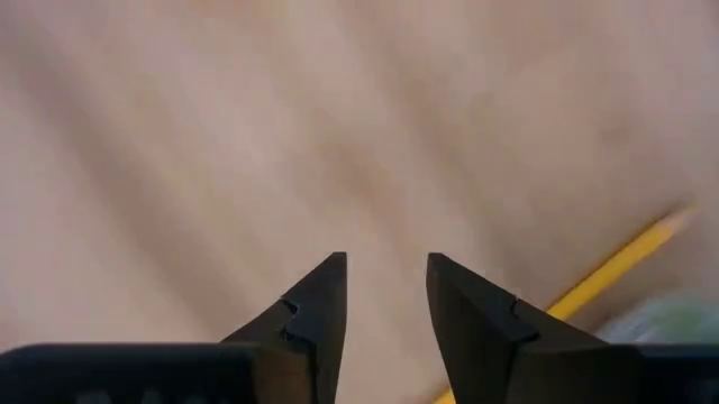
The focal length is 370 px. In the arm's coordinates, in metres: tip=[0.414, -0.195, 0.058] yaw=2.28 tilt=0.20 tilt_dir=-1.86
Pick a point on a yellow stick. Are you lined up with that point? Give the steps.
Yellow stick: at (645, 245)
Spot straight below the gripper: (393, 221)
Error right in the image ≈ 0.108 m
Error up in the image ≈ -0.007 m
Image right, in the arm's axes = (cos(yaw), sin(yaw)) = (cos(2.28), sin(2.28)) = (-0.651, 0.759)
Image up, in the arm's axes = (-sin(yaw), cos(yaw)) = (-0.759, -0.651)
Move = error right × image right + error up × image up = 0.108 × (-0.651, 0.759) + (-0.007) × (-0.759, -0.651) = (-0.065, 0.087) m
New position = tip + move = (0.414, -0.195) + (-0.065, 0.087) = (0.349, -0.108) m
Length of the move = √((-0.065)² + 0.087²) = 0.109 m
Lined up (within 0.02 m)? 0.109 ≥ 0.02, so no
